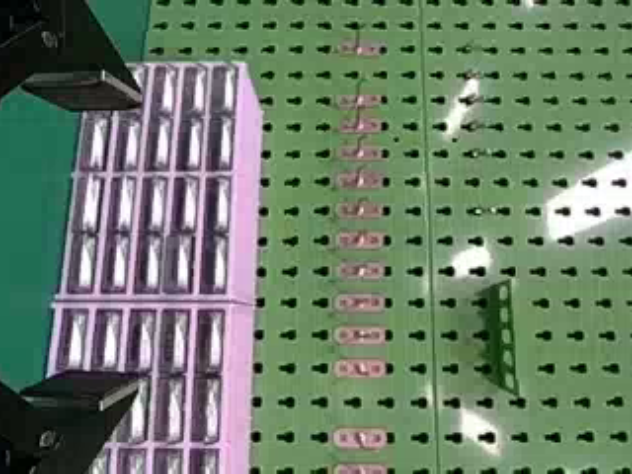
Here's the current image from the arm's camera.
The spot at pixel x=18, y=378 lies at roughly 0.475 m from the camera.
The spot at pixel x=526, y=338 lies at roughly 0.578 m from the camera.
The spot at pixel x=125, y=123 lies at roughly 0.578 m from the camera.
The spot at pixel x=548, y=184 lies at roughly 0.686 m from the camera.
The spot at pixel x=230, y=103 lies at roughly 0.569 m from the camera.
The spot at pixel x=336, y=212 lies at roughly 0.695 m from the camera.
